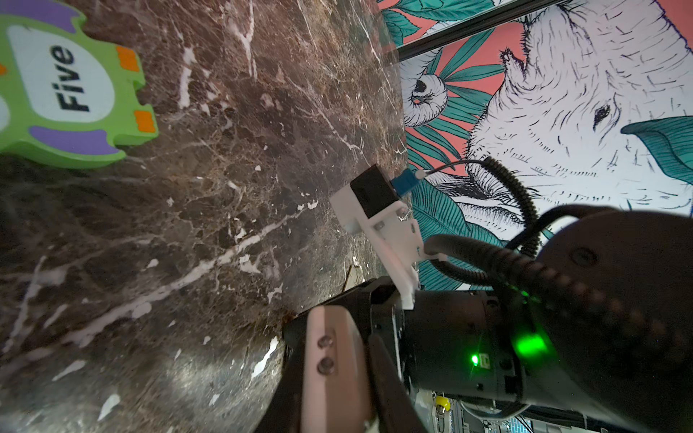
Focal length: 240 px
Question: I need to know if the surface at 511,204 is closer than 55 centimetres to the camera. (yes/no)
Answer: No

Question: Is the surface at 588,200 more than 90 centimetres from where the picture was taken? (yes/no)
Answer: No

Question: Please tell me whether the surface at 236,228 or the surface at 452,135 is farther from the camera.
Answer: The surface at 452,135

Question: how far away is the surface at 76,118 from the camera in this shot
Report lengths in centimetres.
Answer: 9 centimetres

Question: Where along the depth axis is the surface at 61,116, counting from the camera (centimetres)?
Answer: 9 centimetres

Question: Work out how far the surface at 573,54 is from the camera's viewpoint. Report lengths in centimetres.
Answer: 64 centimetres

